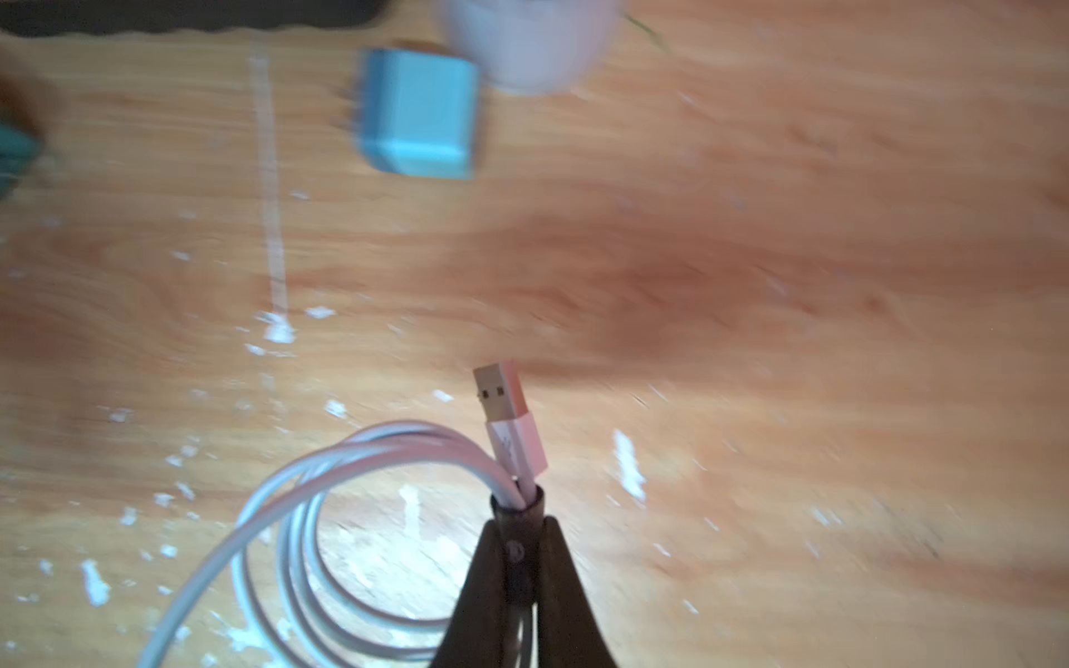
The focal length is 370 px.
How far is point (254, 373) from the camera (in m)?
0.176
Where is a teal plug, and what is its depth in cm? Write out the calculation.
Position in the image: (421, 89)
Opposite edges: (361, 109), (475, 119)
Size in the image = √((475 − 361)² + (119 − 109)²) = 114 px
Physical size ≈ 4.6 cm
Distance from the camera = focal length × physical size / size in the image = 370 × 4.6 / 114 = 14.9 cm
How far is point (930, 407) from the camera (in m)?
0.174
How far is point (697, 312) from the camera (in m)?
0.175
